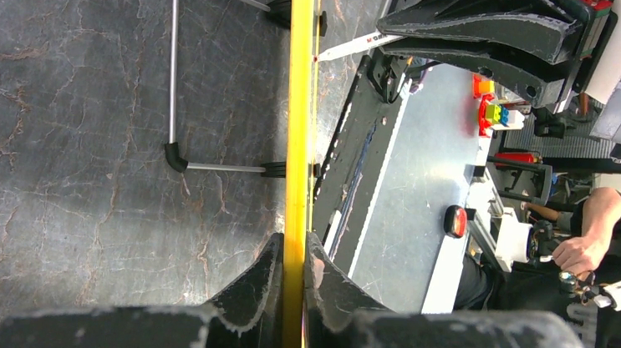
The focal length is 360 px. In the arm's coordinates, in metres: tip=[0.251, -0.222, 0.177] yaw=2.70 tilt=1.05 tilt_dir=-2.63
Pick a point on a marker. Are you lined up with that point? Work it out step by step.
Marker: at (376, 39)
Spot straight below the gripper: (129, 206)
Error right in the image ~ 0.134 m
Error up in the image ~ 0.121 m
Image right, in the arm's axes = (cos(yaw), sin(yaw)) = (cos(2.70), sin(2.70)) = (-0.904, 0.427)
Image up, in the arm's axes = (-sin(yaw), cos(yaw)) = (-0.427, -0.904)
Move = error right * image right + error up * image up = 0.134 * (-0.904, 0.427) + 0.121 * (-0.427, -0.904) = (-0.173, -0.052) m
New position = tip + move = (0.251, -0.222) + (-0.173, -0.052) = (0.078, -0.274) m
Distance to move = sqrt((-0.173)**2 + (-0.052)**2) = 0.181 m
Lined up (within 0.02 m)? 0.181 >= 0.02, so no
